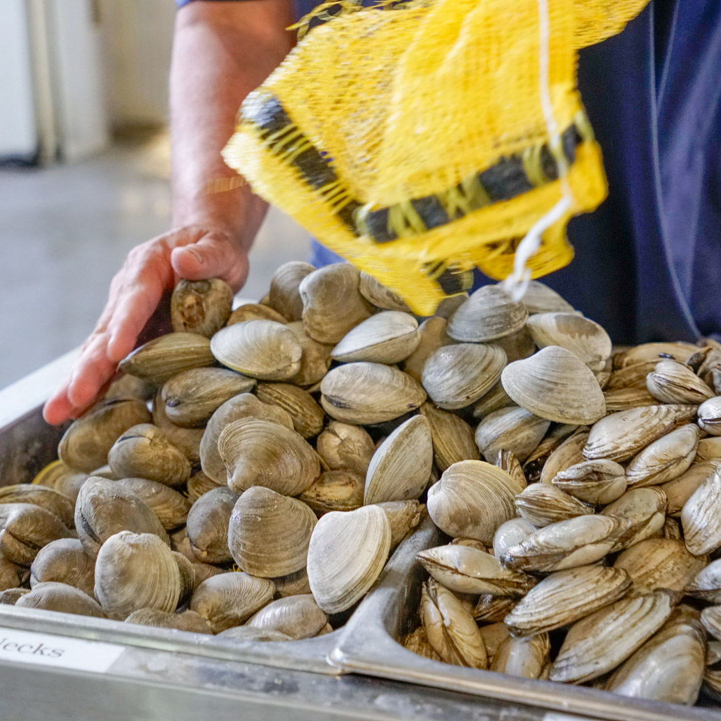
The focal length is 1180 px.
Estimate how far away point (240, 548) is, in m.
0.724
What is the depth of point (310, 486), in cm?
77.9
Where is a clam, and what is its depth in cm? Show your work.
Position in the image: (566, 597)
Edge pixels: (507, 623), (627, 573)
Size in the image = √((627 - 507)² + (623 - 573)²) = 130 px
True size ≈ 7.2 cm
Depth = focal length · true size / size in the image = 1180 · 7.2 / 130 = 65.4 cm
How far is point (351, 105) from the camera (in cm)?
65.7
